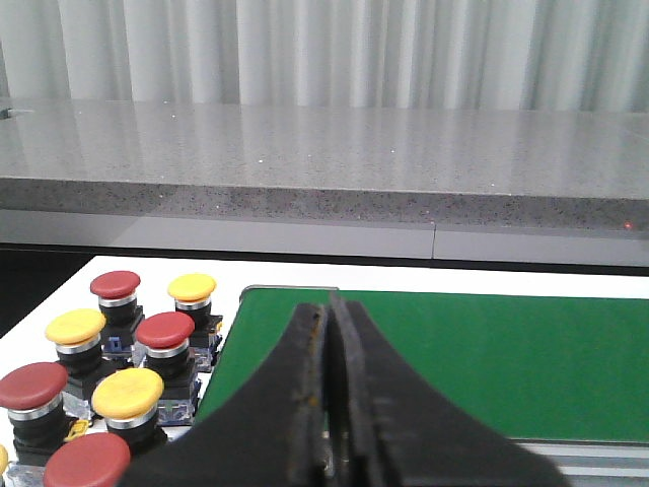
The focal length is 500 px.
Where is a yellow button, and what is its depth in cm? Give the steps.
Location: (127, 393)
Opposite edges: (93, 394), (160, 394)
Span in the image = 160 - 93 = 67 px
True span: about 3.7 cm
Depth = focal length * true span / span in the image = 500 * 3.7 / 67 = 27.6 cm
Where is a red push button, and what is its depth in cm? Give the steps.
Location: (165, 330)
Opposite edges: (137, 330), (193, 330)
Span in the image = 193 - 137 = 56 px
True span: about 3.7 cm
Depth = focal length * true span / span in the image = 500 * 3.7 / 56 = 33.0 cm
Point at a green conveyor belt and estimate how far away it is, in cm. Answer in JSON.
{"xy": [542, 367], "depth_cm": 31.5}
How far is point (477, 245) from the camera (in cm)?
58.4
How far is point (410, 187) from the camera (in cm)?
57.2
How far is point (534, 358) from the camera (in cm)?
32.4
